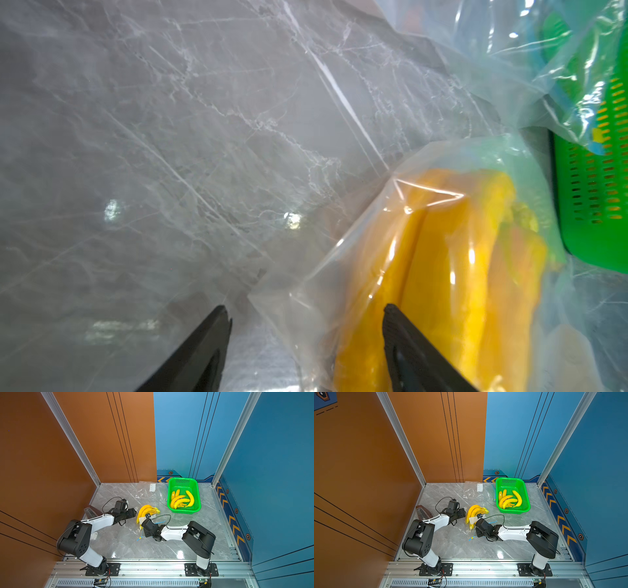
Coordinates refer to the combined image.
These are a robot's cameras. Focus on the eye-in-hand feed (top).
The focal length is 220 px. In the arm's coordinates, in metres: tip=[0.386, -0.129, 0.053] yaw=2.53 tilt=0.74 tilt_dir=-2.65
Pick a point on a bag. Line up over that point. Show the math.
Bag: at (289, 298)
Spot straight below the gripper: (283, 294)
Gap right in the picture: about 0.003 m
Gap up in the picture: about -0.003 m
Picture right, in the arm's axes = (cos(yaw), sin(yaw)) = (cos(2.53), sin(2.53)) = (-0.819, 0.574)
Picture up, in the arm's axes = (-sin(yaw), cos(yaw)) = (-0.574, -0.819)
Move = gap right * picture right + gap up * picture up = 0.003 * (-0.819, 0.574) + (-0.003) * (-0.574, -0.819) = (-0.001, 0.004) m
Goal = tip + move = (0.386, -0.129) + (-0.001, 0.004) = (0.385, -0.125) m
Length of the move = sqrt((-0.001)^2 + 0.004^2) = 0.004 m
Lined up before the move (within 0.02 m)? 0.004 < 0.02, so yes
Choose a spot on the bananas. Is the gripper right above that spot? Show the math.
Bananas: at (442, 271)
Spot straight below the gripper: (283, 294)
Gap right in the picture: about 0.068 m
Gap up in the picture: about 0.015 m
Picture right, in the arm's axes = (cos(yaw), sin(yaw)) = (cos(2.53), sin(2.53)) = (-0.819, 0.574)
Picture up, in the arm's axes = (-sin(yaw), cos(yaw)) = (-0.574, -0.819)
Move = gap right * picture right + gap up * picture up = 0.068 * (-0.819, 0.574) + 0.015 * (-0.574, -0.819) = (-0.064, 0.027) m
Goal = tip + move = (0.386, -0.129) + (-0.064, 0.027) = (0.322, -0.102) m
Length of the move = sqrt((-0.064)^2 + 0.027^2) = 0.069 m
Lined up (within 0.02 m)? 0.069 >= 0.02, so no
